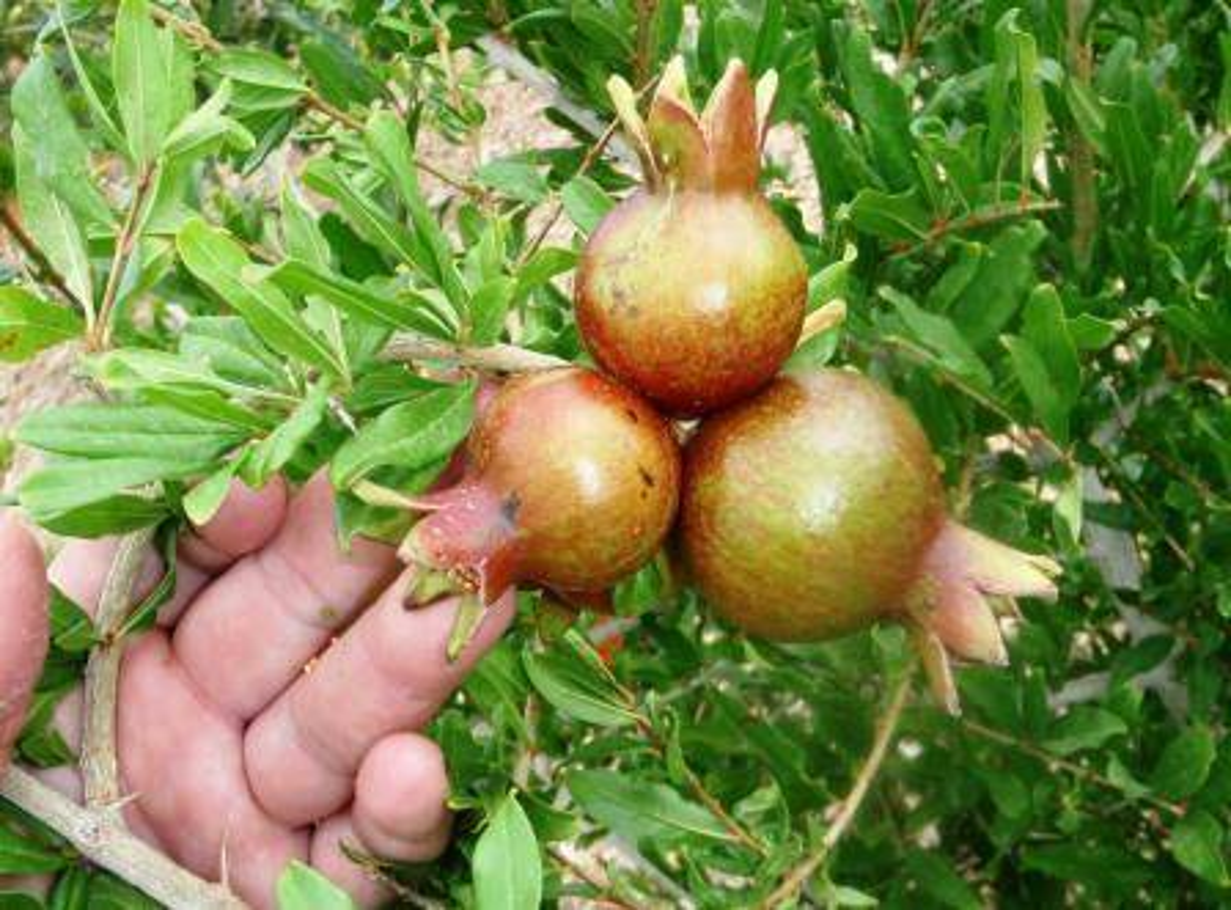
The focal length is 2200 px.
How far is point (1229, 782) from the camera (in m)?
0.523
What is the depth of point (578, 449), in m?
0.381
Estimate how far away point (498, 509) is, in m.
0.386
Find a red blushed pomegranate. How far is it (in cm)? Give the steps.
Position in the image: (842, 526)
Edge pixels: (693, 438), (1004, 647)
Size in pixels = sqrt((1004 - 693)^2 + (647 - 438)^2) = 375 px
True size: about 6.7 cm
Distance = focal length * true size / size in pixels = 2200 * 6.7 / 375 = 39.3 cm
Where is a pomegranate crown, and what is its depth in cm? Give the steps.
Position in the image: (699, 136)
Edge pixels: (625, 130), (765, 130)
Size in pixels = 765 - 625 = 140 px
True size: about 2.5 cm
Distance = focal length * true size / size in pixels = 2200 * 2.5 / 140 = 39.3 cm
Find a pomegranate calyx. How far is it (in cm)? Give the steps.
Position in the image: (971, 600)
Edge pixels: (930, 683), (1004, 545)
Size in pixels = sqrt((1004 - 930)^2 + (683 - 545)^2) = 157 px
True size: about 2.9 cm
Distance = focal length * true size / size in pixels = 2200 * 2.9 / 157 = 40.6 cm
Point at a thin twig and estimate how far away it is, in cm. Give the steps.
Position in the image: (108, 674)
Edge pixels: (92, 806), (127, 534)
Size in pixels = sqrt((127 - 92)^2 + (806 - 534)^2) = 274 px
True size: about 5.6 cm
Distance = focal length * true size / size in pixels = 2200 * 5.6 / 274 = 45.0 cm
